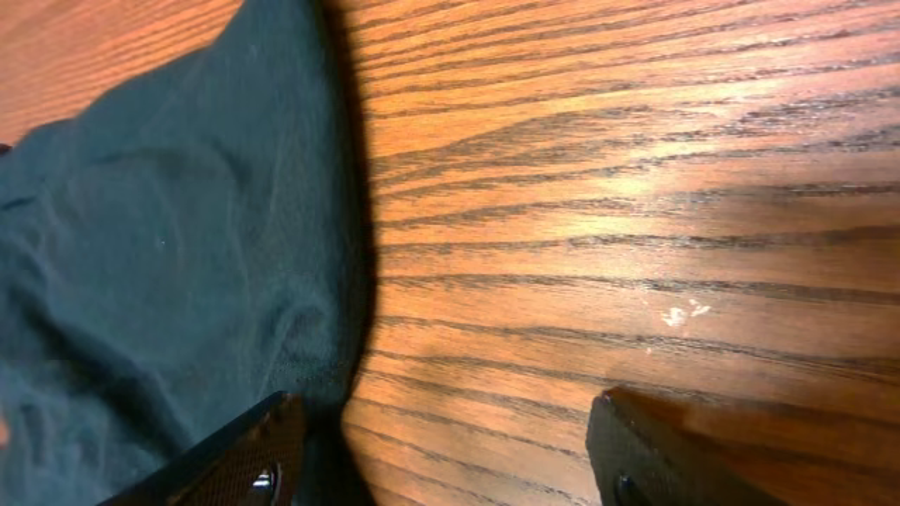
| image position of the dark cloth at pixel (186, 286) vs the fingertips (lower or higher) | higher |
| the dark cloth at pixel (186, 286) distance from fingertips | 5.5 in |
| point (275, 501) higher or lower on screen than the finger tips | lower |
